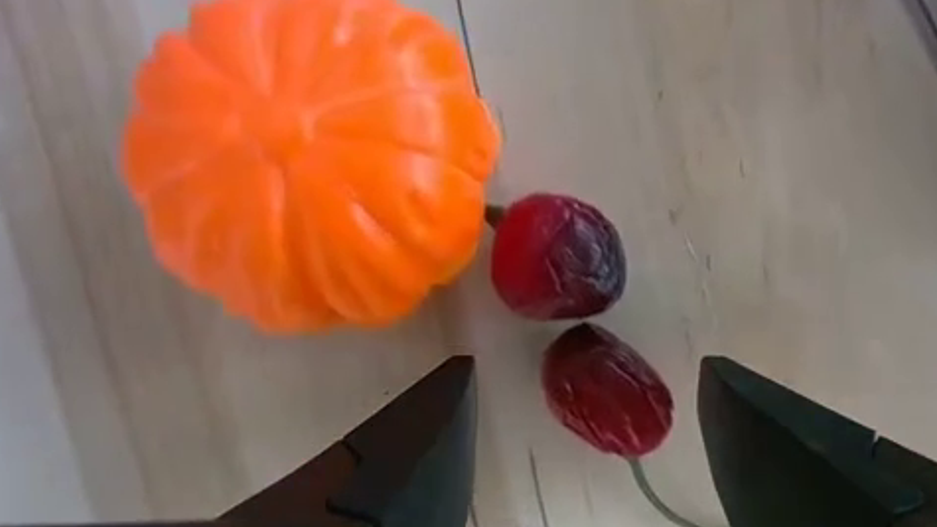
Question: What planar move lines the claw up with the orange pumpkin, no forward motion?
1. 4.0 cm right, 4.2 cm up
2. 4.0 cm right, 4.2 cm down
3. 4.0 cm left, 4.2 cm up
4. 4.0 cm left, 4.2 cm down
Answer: 3

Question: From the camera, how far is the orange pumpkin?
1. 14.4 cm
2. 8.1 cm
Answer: 2

